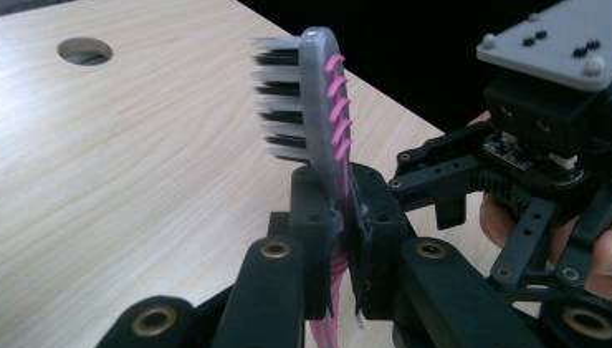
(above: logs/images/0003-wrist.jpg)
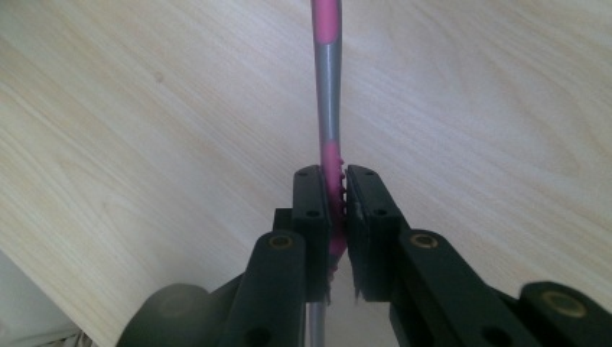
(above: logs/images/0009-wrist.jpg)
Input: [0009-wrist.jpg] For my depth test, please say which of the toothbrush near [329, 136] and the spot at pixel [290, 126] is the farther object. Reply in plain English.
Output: Checking the toothbrush near [329, 136] against the spot at pixel [290, 126], the farther from the camera turns out to be the spot at pixel [290, 126].
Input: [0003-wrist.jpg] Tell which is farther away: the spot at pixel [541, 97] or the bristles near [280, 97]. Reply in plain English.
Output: As for the spot at pixel [541, 97] and the bristles near [280, 97], the farther away is the spot at pixel [541, 97].
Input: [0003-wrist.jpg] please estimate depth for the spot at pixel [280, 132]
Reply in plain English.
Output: The spot at pixel [280, 132] has a depth from the camera of 9.7 cm.
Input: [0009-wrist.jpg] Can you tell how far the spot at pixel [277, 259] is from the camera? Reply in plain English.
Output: The camera is separated from the spot at pixel [277, 259] by 6.5 cm.
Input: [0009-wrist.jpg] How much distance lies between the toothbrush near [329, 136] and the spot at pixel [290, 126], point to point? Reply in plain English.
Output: As the crow flies, the toothbrush near [329, 136] to the spot at pixel [290, 126] is 8.2 cm.
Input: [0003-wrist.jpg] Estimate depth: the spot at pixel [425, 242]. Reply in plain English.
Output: The distance between the lens and the spot at pixel [425, 242] is 7.4 cm.
